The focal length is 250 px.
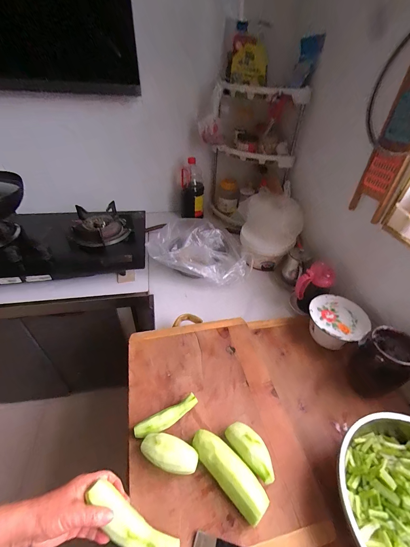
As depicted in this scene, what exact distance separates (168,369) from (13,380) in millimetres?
988

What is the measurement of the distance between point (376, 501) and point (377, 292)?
22.11 inches

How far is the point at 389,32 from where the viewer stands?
0.652 metres

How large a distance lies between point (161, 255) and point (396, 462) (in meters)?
0.753

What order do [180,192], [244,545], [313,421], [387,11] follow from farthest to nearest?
1. [180,192]
2. [387,11]
3. [313,421]
4. [244,545]

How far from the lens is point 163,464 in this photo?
402mm

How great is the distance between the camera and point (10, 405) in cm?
123.9

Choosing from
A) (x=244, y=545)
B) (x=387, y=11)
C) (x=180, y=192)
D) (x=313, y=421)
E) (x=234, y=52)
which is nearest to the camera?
(x=244, y=545)

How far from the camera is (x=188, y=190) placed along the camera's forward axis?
1144 mm

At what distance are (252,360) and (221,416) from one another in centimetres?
15.4

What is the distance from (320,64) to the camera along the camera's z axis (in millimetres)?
778

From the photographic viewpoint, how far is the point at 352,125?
76.4 cm

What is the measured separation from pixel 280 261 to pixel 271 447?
59.9cm

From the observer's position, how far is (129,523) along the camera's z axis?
34.6cm

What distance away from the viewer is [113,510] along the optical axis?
345 millimetres

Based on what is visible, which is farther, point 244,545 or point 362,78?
point 362,78

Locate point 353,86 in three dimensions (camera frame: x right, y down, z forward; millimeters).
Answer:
(450, -568, 750)

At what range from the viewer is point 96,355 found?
111.1cm

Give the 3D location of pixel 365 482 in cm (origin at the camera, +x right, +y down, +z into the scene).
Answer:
(25.7, 33.4, 39.5)

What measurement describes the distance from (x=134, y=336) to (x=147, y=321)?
0.955 ft

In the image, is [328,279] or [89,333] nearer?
[328,279]

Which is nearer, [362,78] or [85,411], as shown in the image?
[362,78]

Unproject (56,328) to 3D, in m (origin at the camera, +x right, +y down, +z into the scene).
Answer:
(-0.570, 0.210, 0.947)
